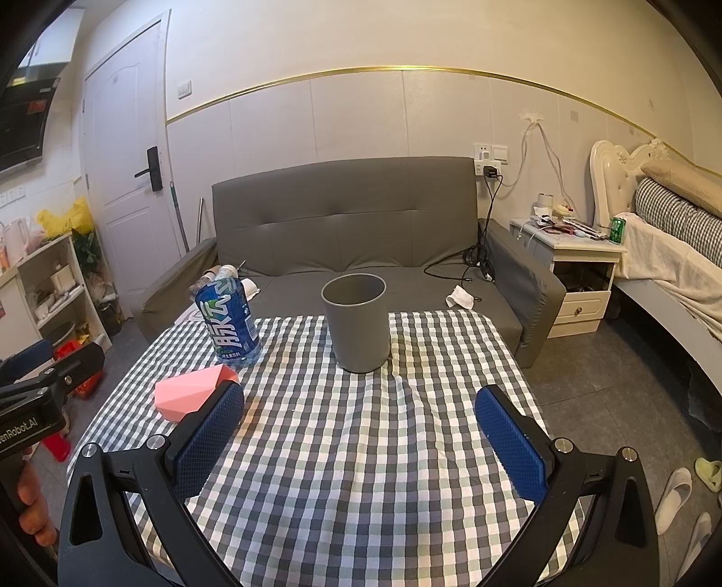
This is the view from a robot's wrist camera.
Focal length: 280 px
(1) Which one is less deep in the scene, the spot at (179, 137) or the spot at (146, 415)?
Solution: the spot at (146, 415)
(2) Depth reading at the cup at (356, 323)?
Solution: about 11.4 inches
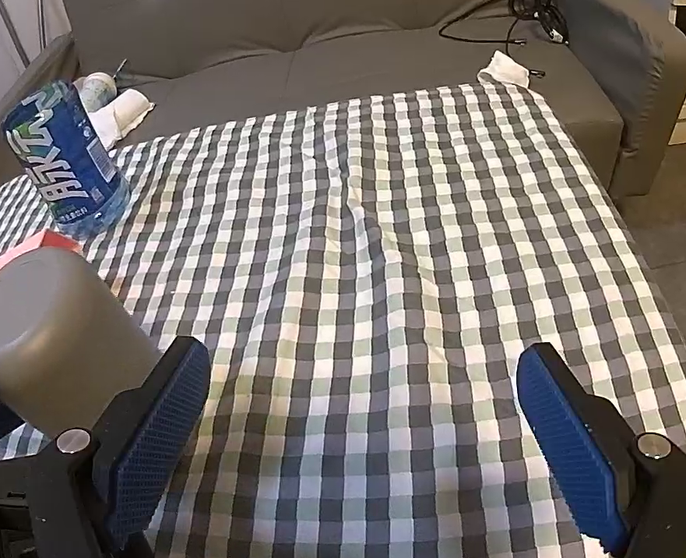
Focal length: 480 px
(3) Which one is less deep in the scene, the checked tablecloth at (405, 238) or the spot at (300, 367)?
Solution: the spot at (300, 367)
(4) Depth reading at the spot at (343, 39)?
Solution: about 38.7 inches
